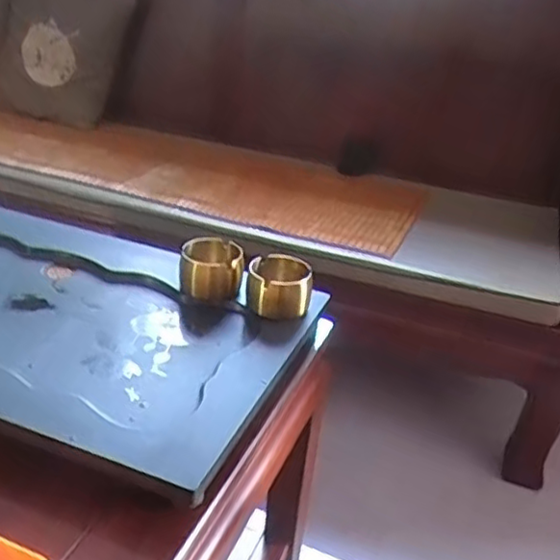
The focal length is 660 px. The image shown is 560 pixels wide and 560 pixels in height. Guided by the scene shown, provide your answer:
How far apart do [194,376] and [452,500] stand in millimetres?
917

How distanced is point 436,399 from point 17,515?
2.975 feet

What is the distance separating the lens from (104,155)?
5.625ft

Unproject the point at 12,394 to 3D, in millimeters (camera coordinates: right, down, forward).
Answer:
(-252, 108, 622)

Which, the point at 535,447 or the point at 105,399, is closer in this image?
the point at 105,399

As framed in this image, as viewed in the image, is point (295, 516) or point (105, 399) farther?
point (295, 516)

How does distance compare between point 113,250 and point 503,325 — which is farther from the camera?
point 503,325

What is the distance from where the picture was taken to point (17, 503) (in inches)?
25.12

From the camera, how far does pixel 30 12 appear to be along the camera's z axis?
1.87 m

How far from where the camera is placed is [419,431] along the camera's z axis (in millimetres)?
1384

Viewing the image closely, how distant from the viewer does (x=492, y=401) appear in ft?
4.32

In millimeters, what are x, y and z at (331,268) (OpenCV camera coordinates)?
(104, -22, 1344)

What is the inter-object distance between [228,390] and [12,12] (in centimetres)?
166.4

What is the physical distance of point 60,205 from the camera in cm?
153.2

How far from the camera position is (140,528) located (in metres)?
0.59

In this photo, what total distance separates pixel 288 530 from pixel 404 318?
49.1 centimetres

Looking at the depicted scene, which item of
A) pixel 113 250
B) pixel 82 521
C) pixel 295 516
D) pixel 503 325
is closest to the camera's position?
pixel 82 521

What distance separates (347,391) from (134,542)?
83.5 cm

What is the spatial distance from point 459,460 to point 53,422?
3.307 ft

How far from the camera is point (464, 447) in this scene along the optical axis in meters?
1.38

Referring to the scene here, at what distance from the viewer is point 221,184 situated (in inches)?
64.33

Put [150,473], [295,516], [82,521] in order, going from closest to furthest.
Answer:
[150,473], [82,521], [295,516]

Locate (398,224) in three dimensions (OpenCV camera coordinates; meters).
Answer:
(0.256, -0.119, 1.430)
